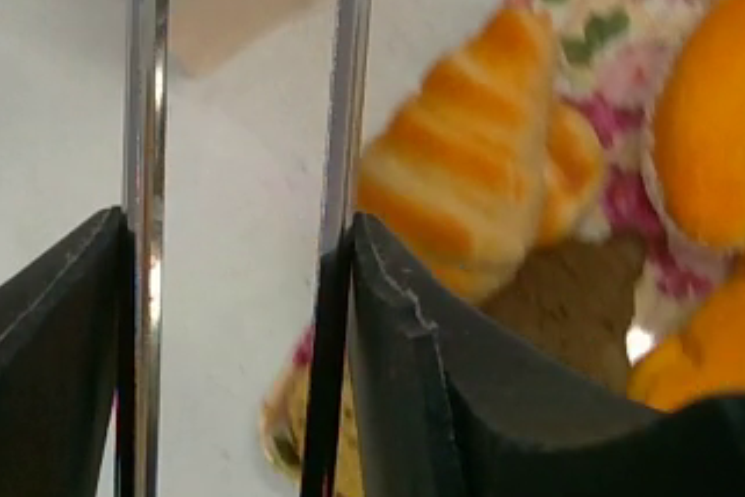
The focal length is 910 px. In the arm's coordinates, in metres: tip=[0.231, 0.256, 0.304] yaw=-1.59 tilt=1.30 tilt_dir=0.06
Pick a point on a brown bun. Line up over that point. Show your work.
Brown bun: pixel (569, 303)
Going straight down, the gripper lands at: (433, 417)
Offset right in the image ≈ 0.060 m
Offset up in the image ≈ 0.035 m
Image right, in the arm's axes = (cos(yaw), sin(yaw)) = (cos(-1.59), sin(-1.59)) = (-0.019, -1.000)
Image up, in the arm's axes = (-sin(yaw), cos(yaw)) = (1.000, -0.019)
Move = offset right * image right + offset up * image up = 0.060 * (-0.019, -1.000) + 0.035 * (1.000, -0.019) = (0.034, -0.061) m
Target = tip + move = (0.231, 0.256) + (0.034, -0.061) = (0.265, 0.195) m
Distance to move = sqrt(0.034^2 + (-0.061)^2) = 0.070 m
Lined up before moving (within 0.02 m)? 0.070 >= 0.02, so no
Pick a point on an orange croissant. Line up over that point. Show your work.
Orange croissant: pixel (472, 156)
Going straight down, the gripper lands at: (433, 417)
Offset right in the image ≈ 0.030 m
Offset up in the image ≈ 0.081 m
Image right, in the arm's axes = (cos(yaw), sin(yaw)) = (cos(-1.59), sin(-1.59)) = (-0.019, -1.000)
Image up, in the arm's axes = (-sin(yaw), cos(yaw)) = (1.000, -0.019)
Move = offset right * image right + offset up * image up = 0.030 * (-0.019, -1.000) + 0.081 * (1.000, -0.019) = (0.080, -0.032) m
Target = tip + move = (0.231, 0.256) + (0.080, -0.032) = (0.311, 0.224) m
Distance to move = sqrt(0.080^2 + (-0.032)^2) = 0.086 m
Lined up before moving (within 0.02 m)? 0.086 >= 0.02, so no
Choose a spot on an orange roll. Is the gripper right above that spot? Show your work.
Orange roll: pixel (734, 110)
Going straight down, the gripper lands at: (433, 417)
Offset right in the image ≈ 0.130 m
Offset up in the image ≈ 0.106 m
Image right, in the arm's axes = (cos(yaw), sin(yaw)) = (cos(-1.59), sin(-1.59)) = (-0.019, -1.000)
Image up, in the arm's axes = (-sin(yaw), cos(yaw)) = (1.000, -0.019)
Move = offset right * image right + offset up * image up = 0.130 * (-0.019, -1.000) + 0.106 * (1.000, -0.019) = (0.104, -0.132) m
Target = tip + move = (0.231, 0.256) + (0.104, -0.132) = (0.335, 0.124) m
Distance to move = sqrt(0.104^2 + (-0.132)^2) = 0.168 m
Lined up (within 0.02 m)? 0.168 >= 0.02, so no
